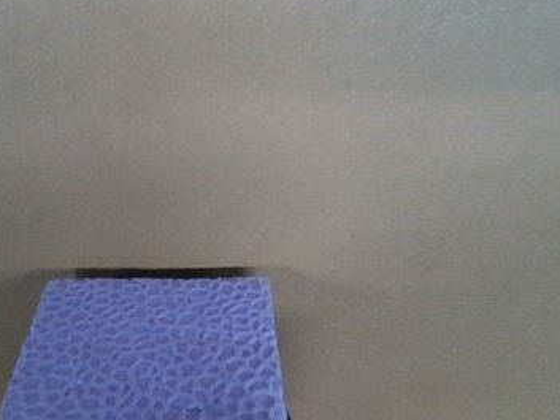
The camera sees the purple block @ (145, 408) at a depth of 4.7 in.
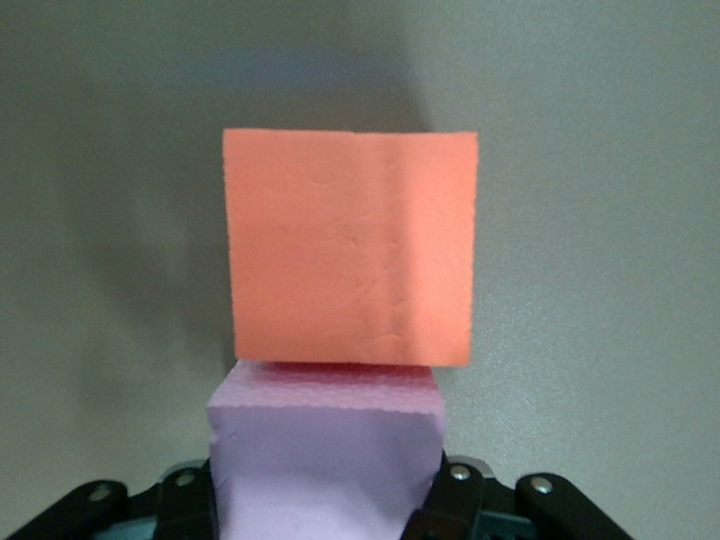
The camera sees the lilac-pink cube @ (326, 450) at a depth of 4.2 in.
